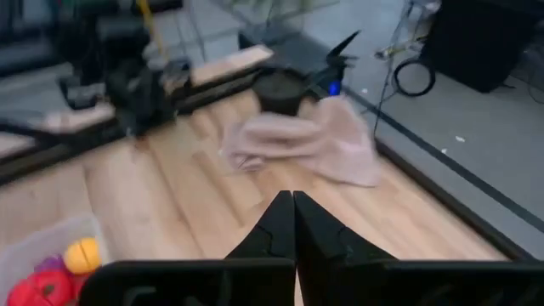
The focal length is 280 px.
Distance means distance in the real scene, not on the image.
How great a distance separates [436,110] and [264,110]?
75.59 inches

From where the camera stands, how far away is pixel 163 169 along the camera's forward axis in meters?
0.555

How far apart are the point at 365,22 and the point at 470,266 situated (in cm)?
332.8

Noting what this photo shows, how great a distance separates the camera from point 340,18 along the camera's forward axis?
2.956 metres

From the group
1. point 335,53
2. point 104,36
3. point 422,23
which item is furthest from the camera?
point 422,23

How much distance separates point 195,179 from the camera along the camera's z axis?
53.6cm

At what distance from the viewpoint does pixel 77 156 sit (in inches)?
22.95

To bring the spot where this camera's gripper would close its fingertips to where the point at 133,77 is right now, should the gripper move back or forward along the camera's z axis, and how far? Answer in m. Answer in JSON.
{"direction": "forward", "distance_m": 0.294}

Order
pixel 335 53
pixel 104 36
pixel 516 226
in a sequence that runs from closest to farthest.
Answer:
pixel 104 36 < pixel 335 53 < pixel 516 226

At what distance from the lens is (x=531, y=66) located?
2111mm

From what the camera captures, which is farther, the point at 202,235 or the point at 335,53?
the point at 335,53

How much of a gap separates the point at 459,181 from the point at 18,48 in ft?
6.795

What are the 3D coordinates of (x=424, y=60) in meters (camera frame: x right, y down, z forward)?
(1.299, -0.795, 2.302)

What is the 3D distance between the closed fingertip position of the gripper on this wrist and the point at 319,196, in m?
0.407

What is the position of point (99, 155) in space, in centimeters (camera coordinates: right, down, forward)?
(-36.4, 0.1, 58.4)

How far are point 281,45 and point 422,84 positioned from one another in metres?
1.473

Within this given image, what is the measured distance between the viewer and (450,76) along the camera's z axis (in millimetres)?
2262

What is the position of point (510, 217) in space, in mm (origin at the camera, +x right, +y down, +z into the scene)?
(1278, 328, 1452)

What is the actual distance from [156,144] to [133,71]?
0.225 meters

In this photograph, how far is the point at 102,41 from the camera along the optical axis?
37.6 cm

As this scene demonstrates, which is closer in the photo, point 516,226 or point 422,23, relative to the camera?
point 516,226

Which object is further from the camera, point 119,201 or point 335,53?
point 335,53

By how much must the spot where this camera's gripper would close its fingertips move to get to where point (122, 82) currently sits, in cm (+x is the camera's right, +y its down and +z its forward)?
(-21.7, -12.2, 27.6)

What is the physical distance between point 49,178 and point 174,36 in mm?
2568

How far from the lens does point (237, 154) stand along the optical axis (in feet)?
1.806

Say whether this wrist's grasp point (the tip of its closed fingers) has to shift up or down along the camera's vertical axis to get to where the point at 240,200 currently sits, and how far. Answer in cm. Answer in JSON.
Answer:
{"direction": "down", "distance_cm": 6.3}

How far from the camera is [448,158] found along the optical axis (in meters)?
1.725
